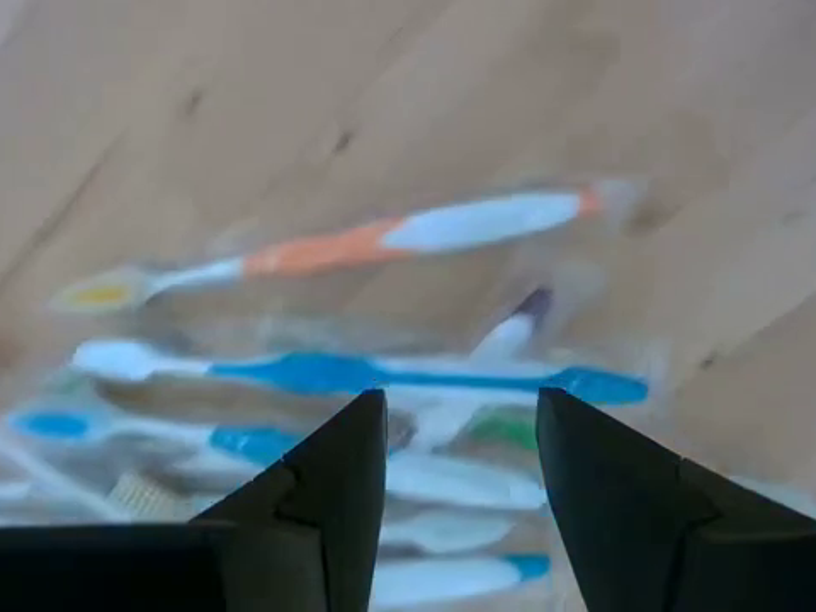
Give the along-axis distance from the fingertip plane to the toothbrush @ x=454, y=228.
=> 3.1 in
